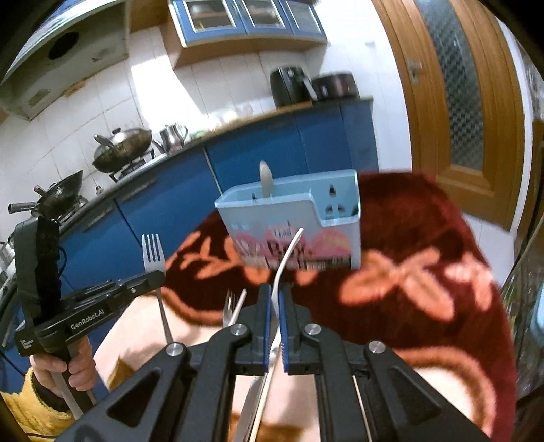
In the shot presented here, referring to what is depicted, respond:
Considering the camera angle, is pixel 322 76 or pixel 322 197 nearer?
pixel 322 197

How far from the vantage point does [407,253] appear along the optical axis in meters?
0.258

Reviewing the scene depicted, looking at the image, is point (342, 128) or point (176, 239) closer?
point (176, 239)

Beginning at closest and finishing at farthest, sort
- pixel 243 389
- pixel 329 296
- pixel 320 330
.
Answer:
1. pixel 320 330
2. pixel 243 389
3. pixel 329 296

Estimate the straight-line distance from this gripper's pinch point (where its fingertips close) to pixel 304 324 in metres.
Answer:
0.047

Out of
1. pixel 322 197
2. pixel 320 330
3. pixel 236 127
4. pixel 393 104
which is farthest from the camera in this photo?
pixel 393 104

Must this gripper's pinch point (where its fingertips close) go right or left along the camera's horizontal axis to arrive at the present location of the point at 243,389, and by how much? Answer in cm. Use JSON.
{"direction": "left", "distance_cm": 3.0}

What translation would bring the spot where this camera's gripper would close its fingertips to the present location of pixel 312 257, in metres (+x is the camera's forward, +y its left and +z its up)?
(0.140, -0.051, 0.008)

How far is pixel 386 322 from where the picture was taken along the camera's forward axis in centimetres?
17.6

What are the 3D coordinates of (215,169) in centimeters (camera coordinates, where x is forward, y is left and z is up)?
(76.0, 22.3, 25.9)

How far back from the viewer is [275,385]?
160mm

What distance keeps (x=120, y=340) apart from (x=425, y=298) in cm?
44.1

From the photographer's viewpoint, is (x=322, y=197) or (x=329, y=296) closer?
(x=329, y=296)

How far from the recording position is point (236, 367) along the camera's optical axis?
0.065 meters

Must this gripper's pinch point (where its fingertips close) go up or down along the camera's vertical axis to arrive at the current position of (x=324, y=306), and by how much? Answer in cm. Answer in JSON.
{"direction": "down", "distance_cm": 4.3}

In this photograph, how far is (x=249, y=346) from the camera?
0.073 m

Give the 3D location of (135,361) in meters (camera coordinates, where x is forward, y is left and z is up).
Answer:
(0.211, 0.196, -0.180)

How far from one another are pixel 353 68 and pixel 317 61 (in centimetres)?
33.5

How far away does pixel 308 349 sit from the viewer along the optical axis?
73 mm

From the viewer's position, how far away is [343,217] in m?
0.287

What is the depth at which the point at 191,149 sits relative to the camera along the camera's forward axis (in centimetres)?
67.5

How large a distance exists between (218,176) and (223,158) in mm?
73

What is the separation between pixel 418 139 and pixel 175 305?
5.120 ft

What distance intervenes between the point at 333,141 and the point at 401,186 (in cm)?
82.7

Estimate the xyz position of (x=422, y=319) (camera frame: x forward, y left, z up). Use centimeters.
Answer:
(16.0, -15.3, -8.5)

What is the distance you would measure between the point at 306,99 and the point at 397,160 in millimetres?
804

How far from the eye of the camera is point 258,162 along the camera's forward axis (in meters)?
0.859
